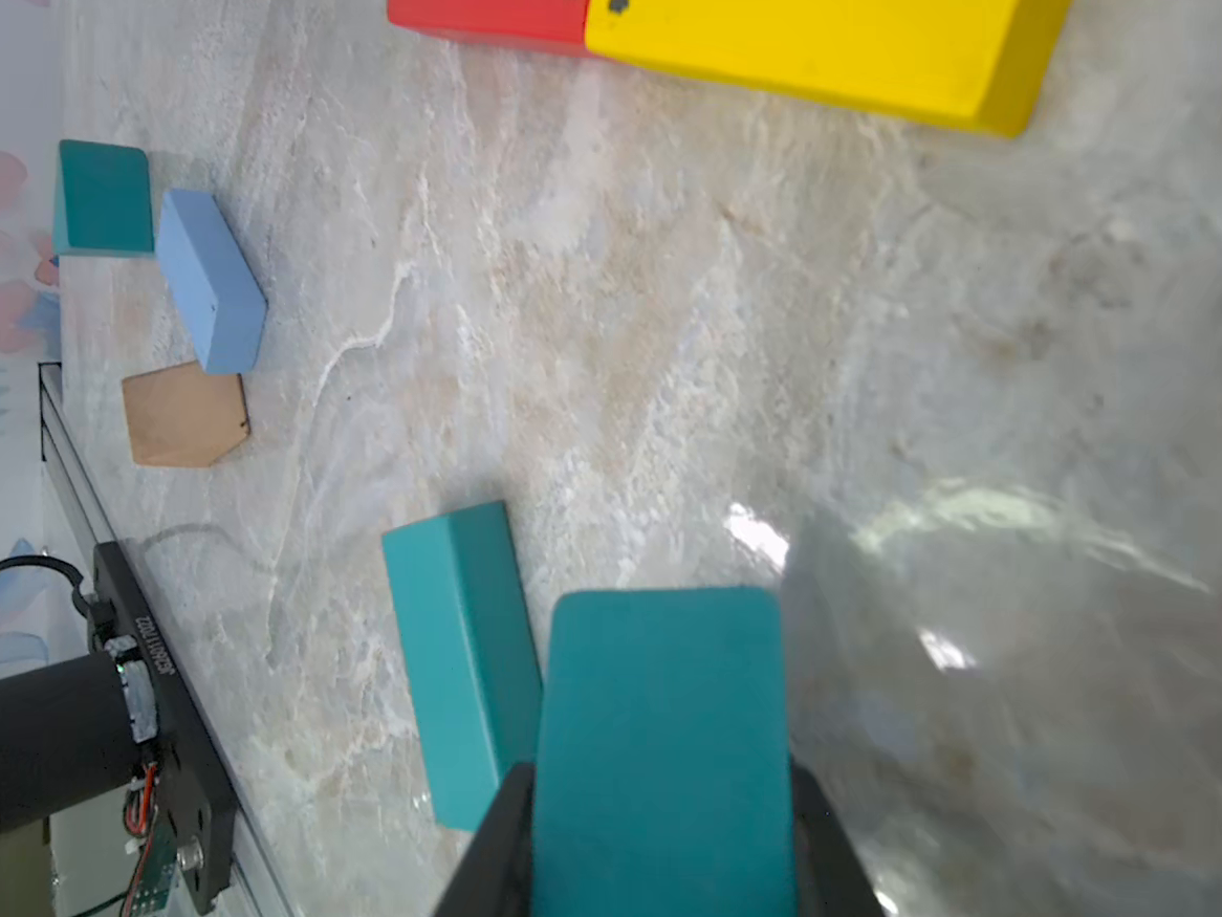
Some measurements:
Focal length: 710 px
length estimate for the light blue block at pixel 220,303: 6.4 cm
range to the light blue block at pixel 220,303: 21.8 cm
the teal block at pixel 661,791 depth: 8.1 cm
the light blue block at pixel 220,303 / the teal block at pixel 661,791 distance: 20.6 cm
